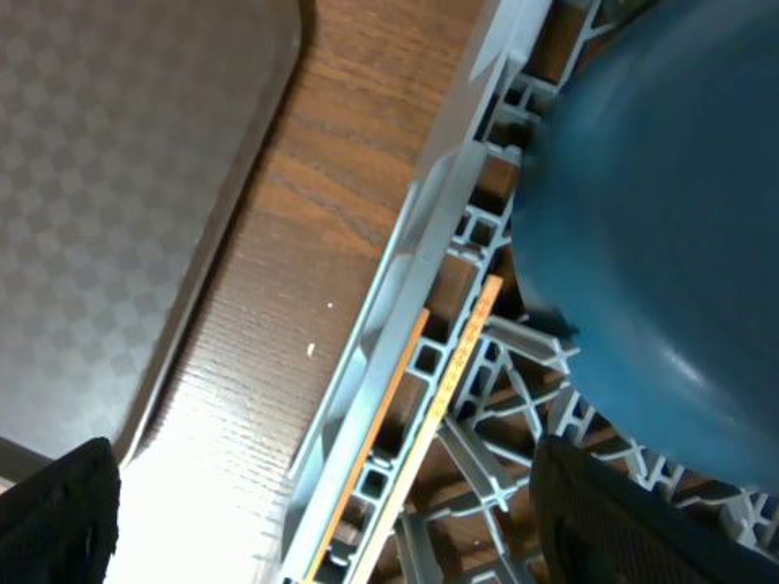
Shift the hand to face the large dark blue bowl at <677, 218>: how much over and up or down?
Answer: 11.6 cm right and 2.3 cm up should do it.
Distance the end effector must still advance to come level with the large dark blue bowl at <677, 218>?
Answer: About 9.0 cm.
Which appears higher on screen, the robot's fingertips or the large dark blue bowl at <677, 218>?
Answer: The large dark blue bowl at <677, 218> is higher in the image.
